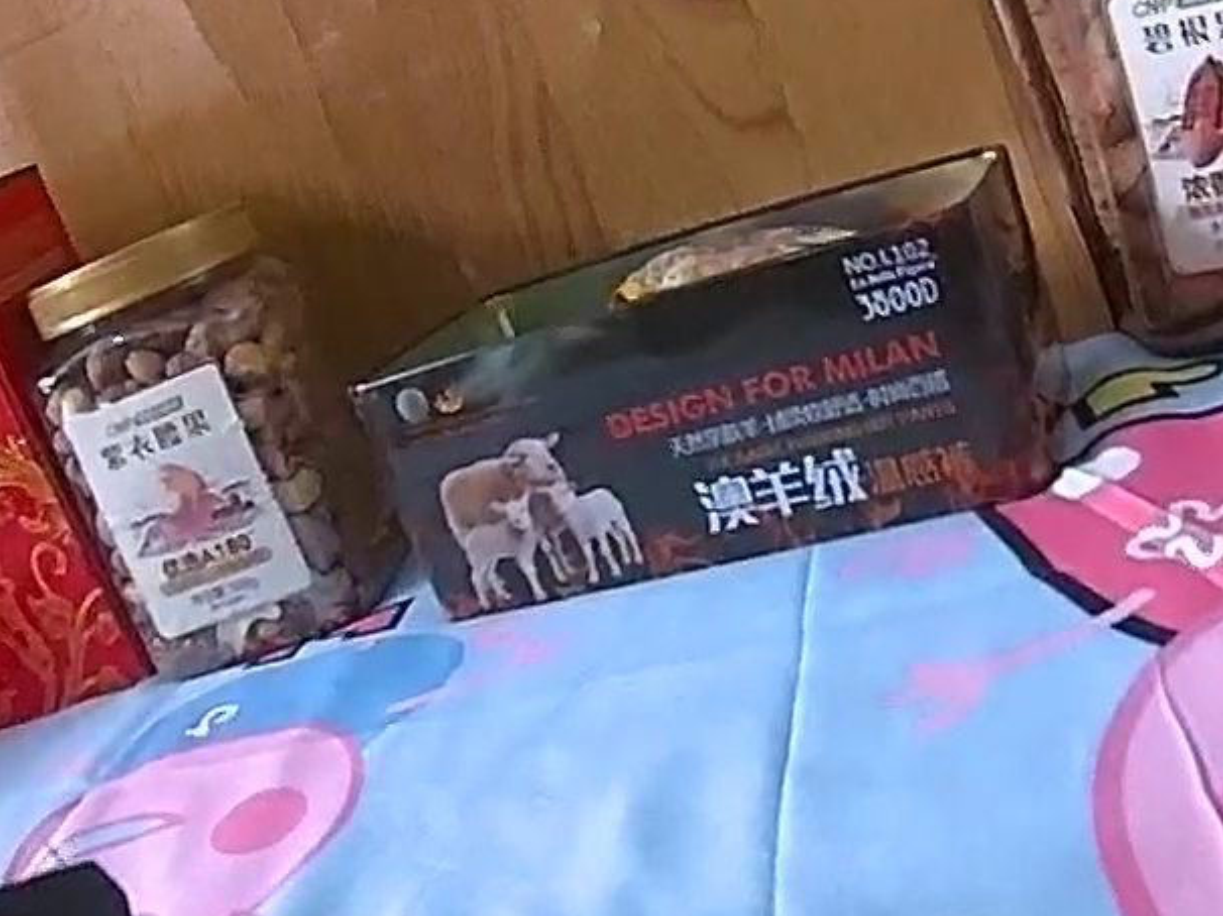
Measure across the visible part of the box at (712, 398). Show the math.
Physical span: about 20.3 cm
Opposite edges: (389, 485), (1038, 311)
Span in the image = sqrt((1038 - 389)^2 + (485 - 311)^2) = 672 px
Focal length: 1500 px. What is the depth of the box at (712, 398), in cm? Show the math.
Distance = focal length * physical span / span in the image = 1500 * 20.3 / 672 = 45.3 cm
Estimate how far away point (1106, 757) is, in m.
0.272
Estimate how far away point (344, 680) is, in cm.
46.2
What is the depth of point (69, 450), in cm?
50.3
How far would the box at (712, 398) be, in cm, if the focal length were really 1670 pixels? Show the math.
Distance = focal length * physical span / span in the image = 1670 * 20.3 / 672 = 50.4 cm
